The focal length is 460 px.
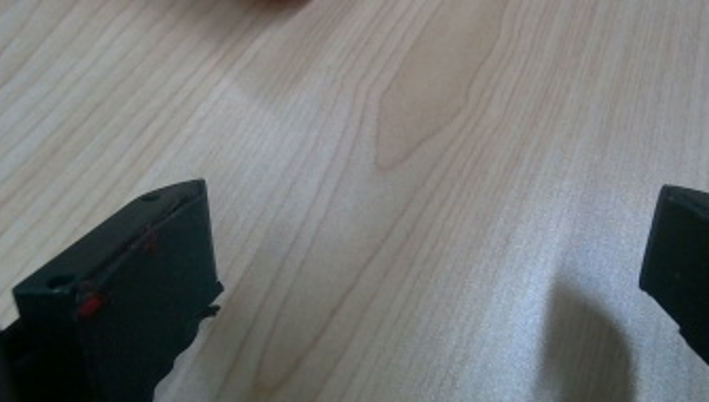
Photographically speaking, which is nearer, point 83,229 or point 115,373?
point 115,373

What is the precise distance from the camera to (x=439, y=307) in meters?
0.10

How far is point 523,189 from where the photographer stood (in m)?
0.12

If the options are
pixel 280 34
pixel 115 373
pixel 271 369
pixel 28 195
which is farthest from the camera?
pixel 280 34

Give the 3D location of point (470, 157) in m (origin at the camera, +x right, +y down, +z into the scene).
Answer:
(0.031, -0.012, 0.120)

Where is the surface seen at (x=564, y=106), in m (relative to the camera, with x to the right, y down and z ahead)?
(0.061, -0.027, 0.128)

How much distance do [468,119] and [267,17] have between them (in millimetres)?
73

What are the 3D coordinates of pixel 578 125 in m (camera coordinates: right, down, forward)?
(0.063, -0.021, 0.124)

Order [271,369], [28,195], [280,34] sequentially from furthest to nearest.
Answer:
[280,34], [28,195], [271,369]

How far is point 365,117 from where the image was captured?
0.13m

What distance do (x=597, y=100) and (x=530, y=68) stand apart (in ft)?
0.07

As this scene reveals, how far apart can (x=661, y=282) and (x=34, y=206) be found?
140mm

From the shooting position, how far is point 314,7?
14.9cm

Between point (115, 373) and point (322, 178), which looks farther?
point (322, 178)

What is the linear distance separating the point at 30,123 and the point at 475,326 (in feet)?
0.41

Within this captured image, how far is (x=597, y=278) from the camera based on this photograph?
4.08 inches

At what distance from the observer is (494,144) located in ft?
0.40

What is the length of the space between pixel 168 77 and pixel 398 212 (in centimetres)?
7.9

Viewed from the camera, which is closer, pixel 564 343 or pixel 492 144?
pixel 564 343

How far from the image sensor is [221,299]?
0.10 m

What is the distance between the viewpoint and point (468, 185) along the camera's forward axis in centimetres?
11.6

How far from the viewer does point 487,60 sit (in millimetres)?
137

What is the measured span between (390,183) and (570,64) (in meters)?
0.07
